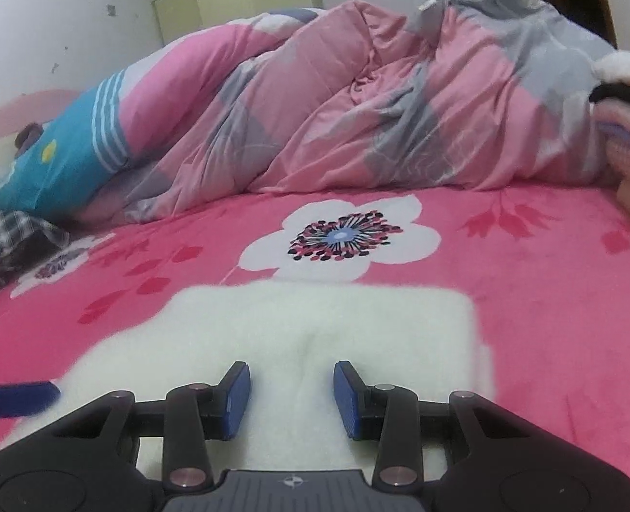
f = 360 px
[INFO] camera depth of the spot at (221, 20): 184.5 cm
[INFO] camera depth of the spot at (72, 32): 126.9 cm
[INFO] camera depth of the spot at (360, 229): 41.5 cm
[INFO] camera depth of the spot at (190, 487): 4.7 cm
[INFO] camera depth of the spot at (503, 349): 19.1 cm
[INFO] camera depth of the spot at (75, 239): 69.9 cm
